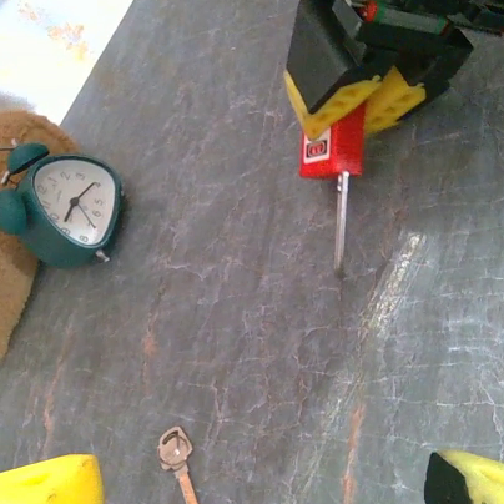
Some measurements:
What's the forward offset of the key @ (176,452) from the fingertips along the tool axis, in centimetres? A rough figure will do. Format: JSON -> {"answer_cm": 16}
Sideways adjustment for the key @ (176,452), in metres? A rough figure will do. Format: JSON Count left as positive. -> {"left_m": 0.05}
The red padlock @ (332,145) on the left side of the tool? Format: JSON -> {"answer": false}
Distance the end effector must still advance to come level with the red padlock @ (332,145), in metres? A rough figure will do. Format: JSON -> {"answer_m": 0.22}
